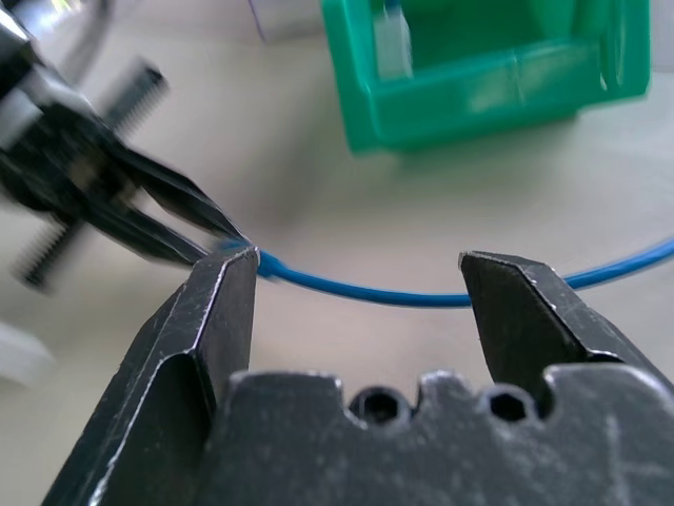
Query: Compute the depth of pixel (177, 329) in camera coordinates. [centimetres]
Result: 6.4 centimetres
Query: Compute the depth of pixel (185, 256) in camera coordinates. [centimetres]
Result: 18.1 centimetres
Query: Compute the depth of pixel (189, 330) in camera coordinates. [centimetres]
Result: 6.3 centimetres
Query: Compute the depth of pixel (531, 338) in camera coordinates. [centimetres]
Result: 7.1 centimetres
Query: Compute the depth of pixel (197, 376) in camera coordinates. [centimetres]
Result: 6.2 centimetres
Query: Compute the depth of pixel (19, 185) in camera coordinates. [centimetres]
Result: 16.8 centimetres
